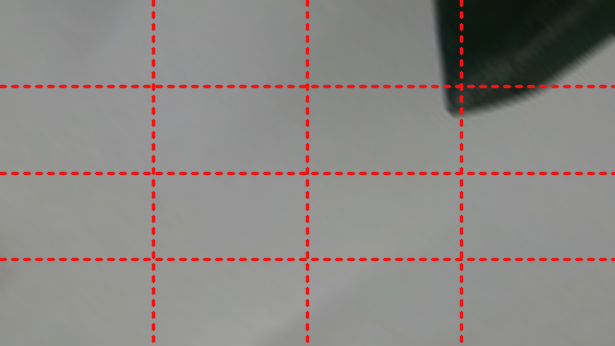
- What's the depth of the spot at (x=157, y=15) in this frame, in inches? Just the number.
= 6.6
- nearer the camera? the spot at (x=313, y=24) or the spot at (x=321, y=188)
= spot at (x=313, y=24)
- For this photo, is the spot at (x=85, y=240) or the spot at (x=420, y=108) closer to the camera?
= spot at (x=420, y=108)
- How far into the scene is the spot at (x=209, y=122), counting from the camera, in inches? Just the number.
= 7.6
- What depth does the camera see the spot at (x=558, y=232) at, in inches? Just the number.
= 8.6
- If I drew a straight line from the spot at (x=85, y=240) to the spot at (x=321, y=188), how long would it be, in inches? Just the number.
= 3.7
